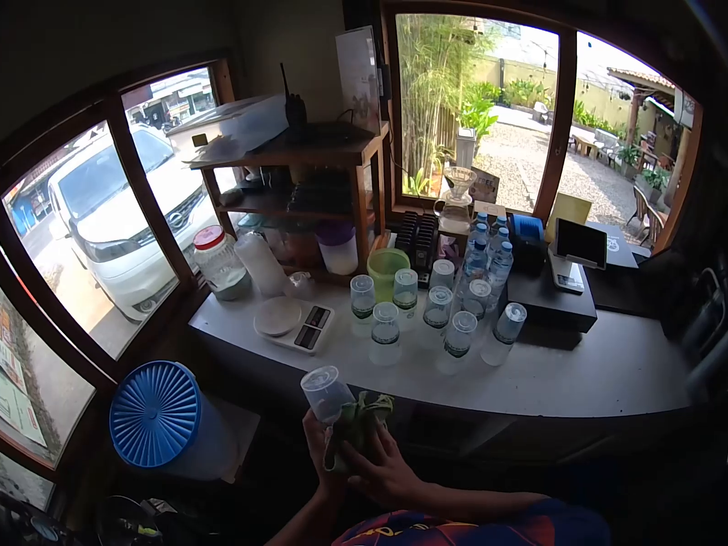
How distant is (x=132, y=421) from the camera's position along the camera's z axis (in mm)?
484

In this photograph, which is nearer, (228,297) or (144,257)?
(228,297)

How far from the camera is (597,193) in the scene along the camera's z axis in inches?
150.56

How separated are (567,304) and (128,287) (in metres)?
2.784

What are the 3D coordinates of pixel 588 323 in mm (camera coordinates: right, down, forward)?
(713, 164, 661)

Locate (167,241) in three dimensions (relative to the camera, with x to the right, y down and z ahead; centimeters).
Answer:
(-65.5, -10.1, 76.6)

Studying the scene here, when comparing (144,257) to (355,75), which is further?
(144,257)

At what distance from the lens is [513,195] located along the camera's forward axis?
366.6 centimetres

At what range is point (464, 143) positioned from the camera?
375.8cm

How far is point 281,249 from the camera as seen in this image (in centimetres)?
98.8

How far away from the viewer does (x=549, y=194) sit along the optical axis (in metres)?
0.923

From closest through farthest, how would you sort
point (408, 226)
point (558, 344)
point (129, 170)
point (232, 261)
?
point (129, 170)
point (558, 344)
point (232, 261)
point (408, 226)

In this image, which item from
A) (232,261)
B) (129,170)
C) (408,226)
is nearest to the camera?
(129,170)

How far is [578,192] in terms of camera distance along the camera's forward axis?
12.664 ft

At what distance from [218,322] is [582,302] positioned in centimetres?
118.5

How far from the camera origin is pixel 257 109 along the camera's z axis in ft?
2.550

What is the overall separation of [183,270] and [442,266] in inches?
34.11

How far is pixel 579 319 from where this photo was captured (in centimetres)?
66.1

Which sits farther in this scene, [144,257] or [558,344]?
[144,257]

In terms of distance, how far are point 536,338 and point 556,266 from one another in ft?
0.855

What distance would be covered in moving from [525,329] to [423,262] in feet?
1.323

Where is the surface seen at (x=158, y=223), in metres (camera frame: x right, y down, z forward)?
(-0.658, -0.158, 0.711)

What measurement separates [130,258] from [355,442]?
7.651 ft
